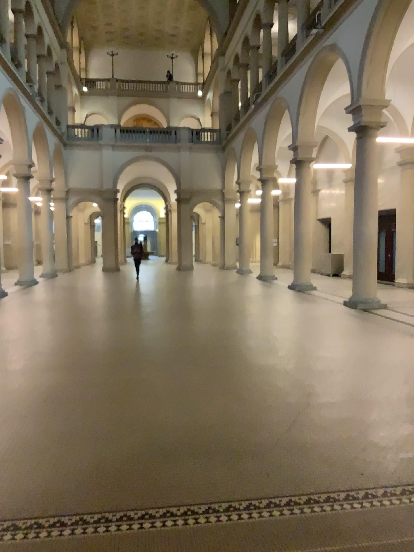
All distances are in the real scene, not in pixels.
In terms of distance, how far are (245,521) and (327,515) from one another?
47 centimetres

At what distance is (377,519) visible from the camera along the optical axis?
2.57m

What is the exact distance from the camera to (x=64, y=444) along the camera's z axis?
351 centimetres

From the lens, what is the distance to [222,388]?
4.74 m

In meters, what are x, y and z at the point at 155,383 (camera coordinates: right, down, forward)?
(-0.54, 1.20, 4.88)

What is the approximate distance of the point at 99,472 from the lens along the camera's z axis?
3104 millimetres

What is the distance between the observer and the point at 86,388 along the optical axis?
15.6ft

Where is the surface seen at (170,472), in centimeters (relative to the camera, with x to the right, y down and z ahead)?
(-24, 136, 310)

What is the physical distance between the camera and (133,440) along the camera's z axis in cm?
359

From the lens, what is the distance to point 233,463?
321cm

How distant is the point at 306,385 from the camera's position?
478 cm

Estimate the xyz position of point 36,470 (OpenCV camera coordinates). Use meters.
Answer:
(-1.15, 1.36, 3.13)

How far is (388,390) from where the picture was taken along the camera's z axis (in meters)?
4.62

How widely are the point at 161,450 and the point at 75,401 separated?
4.45 feet

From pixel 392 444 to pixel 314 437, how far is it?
0.57m
